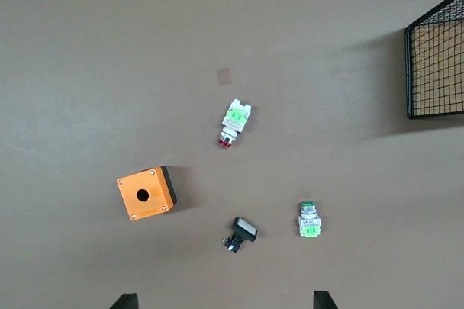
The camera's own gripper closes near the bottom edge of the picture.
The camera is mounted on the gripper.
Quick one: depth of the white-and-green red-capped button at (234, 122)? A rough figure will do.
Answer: Approx. 0.50 m.
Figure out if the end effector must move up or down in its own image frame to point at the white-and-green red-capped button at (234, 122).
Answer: Up.
